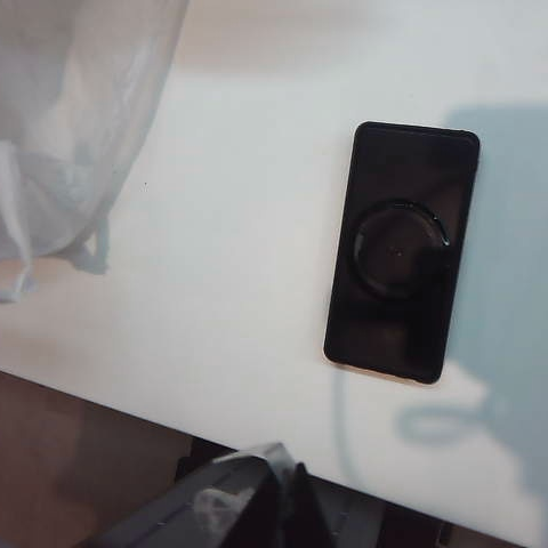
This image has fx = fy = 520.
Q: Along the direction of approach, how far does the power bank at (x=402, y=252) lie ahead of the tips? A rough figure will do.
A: 8 in
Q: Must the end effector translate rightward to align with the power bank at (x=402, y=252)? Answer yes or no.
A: yes
